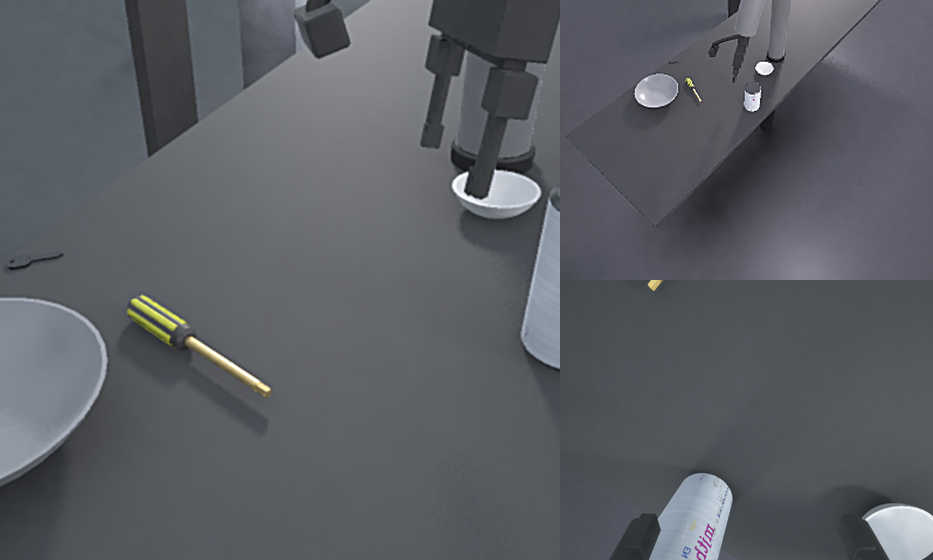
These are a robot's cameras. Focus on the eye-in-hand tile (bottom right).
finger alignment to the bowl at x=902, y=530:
17.8 cm right, then 12.1 cm down
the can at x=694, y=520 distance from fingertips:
8.5 cm
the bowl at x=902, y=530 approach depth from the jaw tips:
7.9 cm
